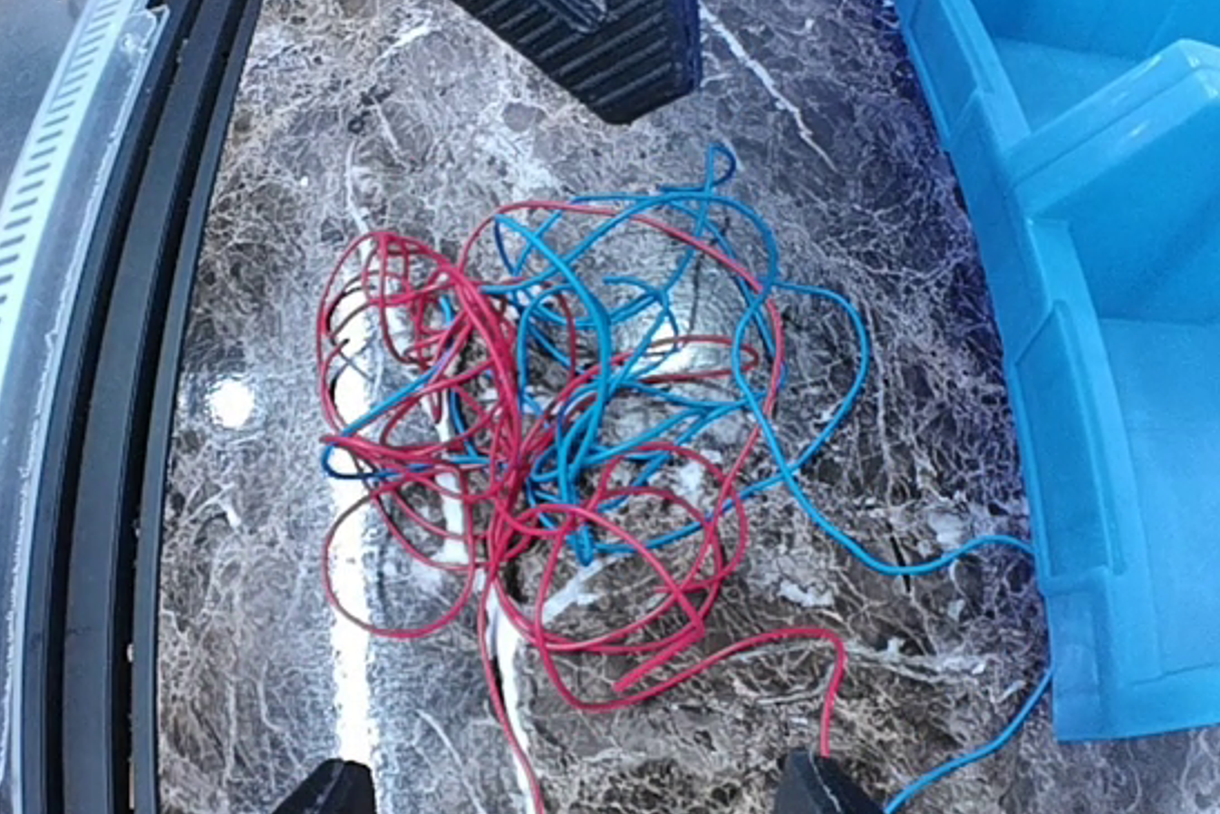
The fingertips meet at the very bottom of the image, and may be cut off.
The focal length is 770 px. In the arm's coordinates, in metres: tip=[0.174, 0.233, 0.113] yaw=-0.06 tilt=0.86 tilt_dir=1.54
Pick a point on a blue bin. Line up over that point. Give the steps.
Blue bin: pixel (1107, 25)
Going straight down, the gripper lands at: (589, 765)
Offset right in the picture ~ 0.248 m
Offset up in the picture ~ 0.282 m
Picture right, in the arm's axes = (cos(yaw), sin(yaw)) = (cos(-0.06), sin(-0.06)) = (0.998, -0.060)
Picture up, in the arm's axes = (-sin(yaw), cos(yaw)) = (0.060, 0.998)
Move = offset right * picture right + offset up * picture up = 0.248 * (0.998, -0.060) + 0.282 * (0.060, 0.998) = (0.264, 0.267) m
New position = tip + move = (0.174, 0.233) + (0.264, 0.267) = (0.438, 0.500) m
Length of the move = sqrt(0.264**2 + 0.267**2) = 0.375 m
Lined up already (within 0.02 m)? 0.375 >= 0.02, so no
